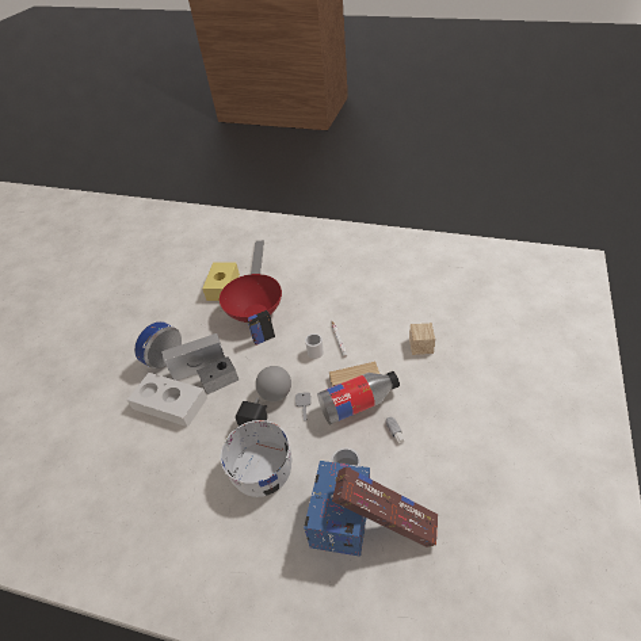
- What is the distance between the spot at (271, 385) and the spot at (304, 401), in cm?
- 7 cm
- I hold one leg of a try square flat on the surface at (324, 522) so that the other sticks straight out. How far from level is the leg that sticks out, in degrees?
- 89 deg
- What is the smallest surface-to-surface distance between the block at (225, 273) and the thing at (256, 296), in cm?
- 1 cm
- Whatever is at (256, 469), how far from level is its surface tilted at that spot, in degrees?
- 0 deg
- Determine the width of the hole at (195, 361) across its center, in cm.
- 3 cm
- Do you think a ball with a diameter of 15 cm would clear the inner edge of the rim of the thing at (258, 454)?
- No
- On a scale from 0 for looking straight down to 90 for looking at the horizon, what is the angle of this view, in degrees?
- 44 deg
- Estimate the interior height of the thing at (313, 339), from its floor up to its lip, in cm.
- 3 cm
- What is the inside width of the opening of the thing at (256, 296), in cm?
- 12 cm
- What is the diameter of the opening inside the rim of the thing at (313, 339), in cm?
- 3 cm
